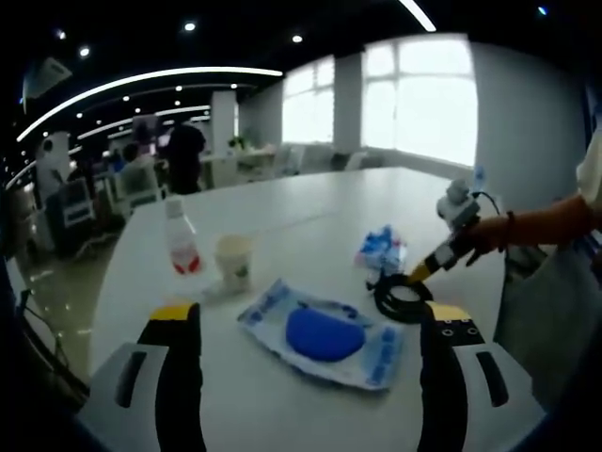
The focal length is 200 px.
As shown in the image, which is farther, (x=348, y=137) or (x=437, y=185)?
(x=348, y=137)

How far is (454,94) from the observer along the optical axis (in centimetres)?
150.7

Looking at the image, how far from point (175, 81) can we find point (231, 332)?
5455 mm

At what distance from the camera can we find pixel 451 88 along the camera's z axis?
1.498m

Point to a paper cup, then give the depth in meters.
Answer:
(235,260), 0.288 meters

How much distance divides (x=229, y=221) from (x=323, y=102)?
3.519m

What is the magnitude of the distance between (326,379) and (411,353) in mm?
124

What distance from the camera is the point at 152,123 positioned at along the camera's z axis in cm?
205.1

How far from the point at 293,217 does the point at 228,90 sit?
5.768m

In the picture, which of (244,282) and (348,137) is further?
(348,137)

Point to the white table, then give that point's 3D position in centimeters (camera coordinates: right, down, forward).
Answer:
(310, 203), at (0.6, -6.3, 75.2)

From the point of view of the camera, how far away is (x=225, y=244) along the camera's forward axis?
320 millimetres

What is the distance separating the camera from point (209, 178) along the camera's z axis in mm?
2814

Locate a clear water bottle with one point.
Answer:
(181, 240)

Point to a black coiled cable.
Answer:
[403,299]

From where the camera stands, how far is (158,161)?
81.14 inches

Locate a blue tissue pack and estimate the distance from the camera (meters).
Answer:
(381,250), 0.403 meters

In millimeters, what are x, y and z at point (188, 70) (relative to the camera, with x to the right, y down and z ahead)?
(-2283, -2843, 2435)

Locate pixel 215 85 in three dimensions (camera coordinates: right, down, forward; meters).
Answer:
(-2.397, -3.472, 3.846)

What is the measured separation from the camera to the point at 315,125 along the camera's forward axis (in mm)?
3579

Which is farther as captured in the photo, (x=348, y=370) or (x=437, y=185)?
(x=437, y=185)

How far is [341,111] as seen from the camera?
292.7 centimetres
